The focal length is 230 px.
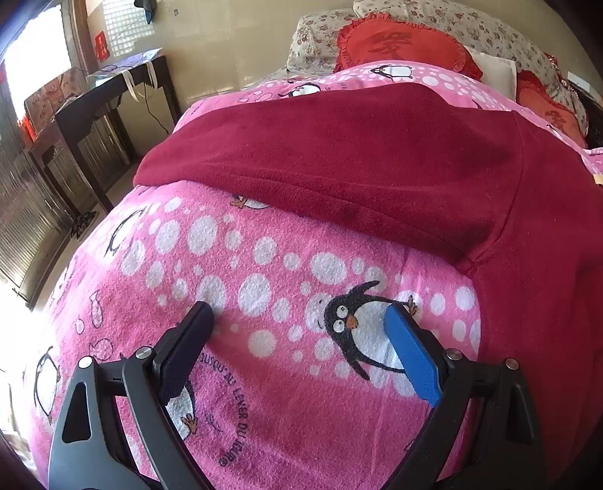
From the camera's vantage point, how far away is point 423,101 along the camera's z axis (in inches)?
5.03

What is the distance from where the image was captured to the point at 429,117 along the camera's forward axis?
0.13 metres

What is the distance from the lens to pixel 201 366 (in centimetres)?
9.2

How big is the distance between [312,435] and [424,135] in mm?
187

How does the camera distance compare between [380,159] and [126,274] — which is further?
[380,159]

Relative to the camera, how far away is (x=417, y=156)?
13.5 centimetres

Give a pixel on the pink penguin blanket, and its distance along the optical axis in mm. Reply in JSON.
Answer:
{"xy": [264, 264], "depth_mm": 119}

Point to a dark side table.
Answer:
[109,97]

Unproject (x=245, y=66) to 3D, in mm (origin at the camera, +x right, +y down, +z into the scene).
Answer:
(-293, -993, 974)

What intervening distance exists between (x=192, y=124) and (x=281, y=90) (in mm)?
111

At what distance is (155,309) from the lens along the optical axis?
0.347ft

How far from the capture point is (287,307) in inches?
4.26

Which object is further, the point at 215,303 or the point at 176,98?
the point at 176,98

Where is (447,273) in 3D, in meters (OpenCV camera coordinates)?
(0.086, 0.015, 0.113)

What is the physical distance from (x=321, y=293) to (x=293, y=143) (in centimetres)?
11.5

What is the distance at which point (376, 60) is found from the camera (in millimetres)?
438

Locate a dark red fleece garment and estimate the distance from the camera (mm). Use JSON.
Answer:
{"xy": [358, 158], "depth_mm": 148}

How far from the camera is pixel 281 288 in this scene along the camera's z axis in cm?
11.3

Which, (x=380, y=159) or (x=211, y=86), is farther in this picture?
(x=211, y=86)

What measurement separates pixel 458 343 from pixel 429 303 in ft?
0.09
